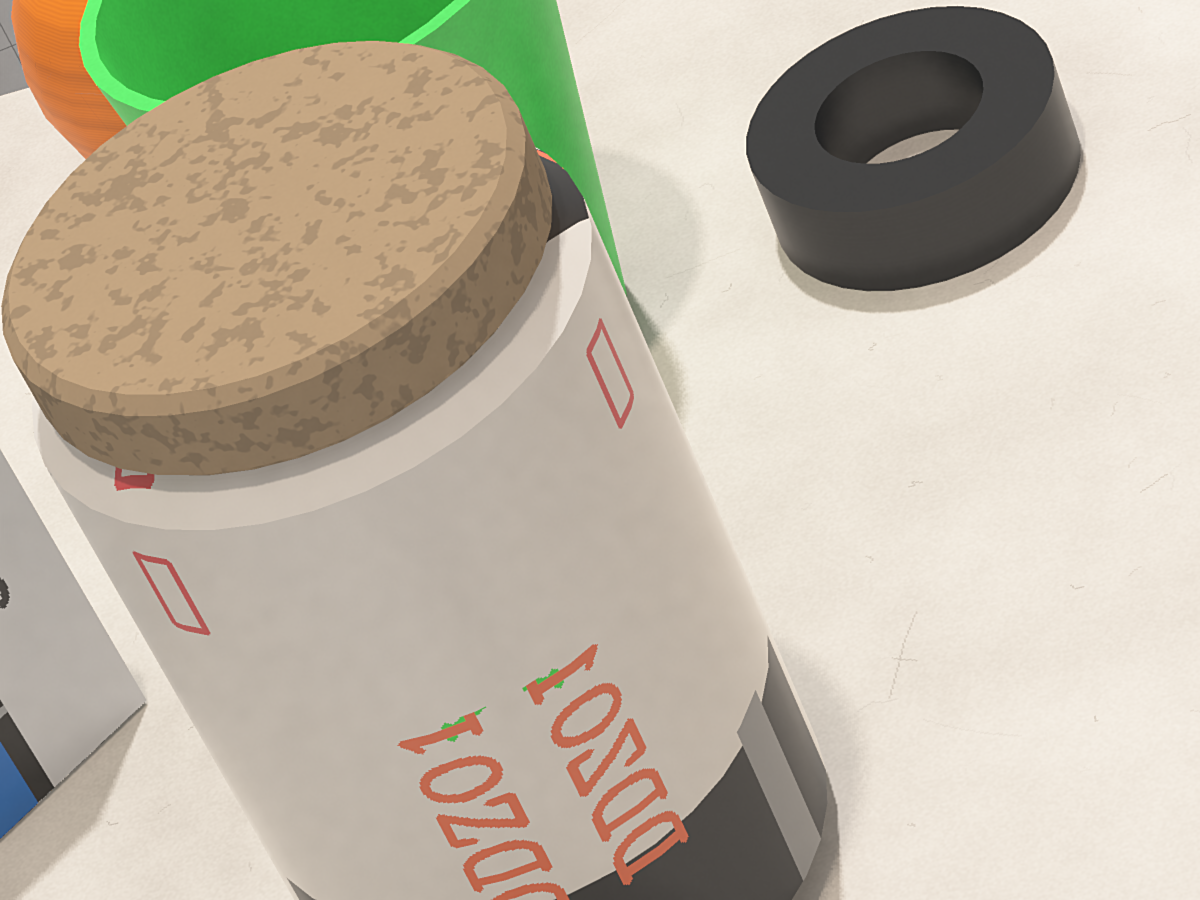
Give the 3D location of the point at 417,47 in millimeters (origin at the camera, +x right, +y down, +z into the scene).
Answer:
(-26, -57, 563)

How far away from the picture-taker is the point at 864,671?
25.37 inches

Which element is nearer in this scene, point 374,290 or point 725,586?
point 374,290

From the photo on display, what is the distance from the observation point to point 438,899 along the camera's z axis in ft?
1.891

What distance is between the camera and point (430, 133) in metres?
0.546

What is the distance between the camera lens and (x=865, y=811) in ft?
2.038

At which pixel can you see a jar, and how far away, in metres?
(407, 496), 0.528 metres

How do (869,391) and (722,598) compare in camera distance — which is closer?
(722,598)

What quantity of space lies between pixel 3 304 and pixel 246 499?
51 millimetres

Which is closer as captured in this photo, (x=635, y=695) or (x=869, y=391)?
(x=635, y=695)

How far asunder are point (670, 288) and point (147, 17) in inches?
4.28

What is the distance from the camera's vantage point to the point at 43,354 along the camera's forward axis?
537mm

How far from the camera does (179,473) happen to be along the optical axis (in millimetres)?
529

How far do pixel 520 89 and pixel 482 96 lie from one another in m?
0.132

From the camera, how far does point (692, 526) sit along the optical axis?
573mm

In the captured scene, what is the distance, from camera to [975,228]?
0.706m

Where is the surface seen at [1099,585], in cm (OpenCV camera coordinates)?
(8.1, 2.2, 64.1)

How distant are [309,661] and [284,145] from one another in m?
0.073
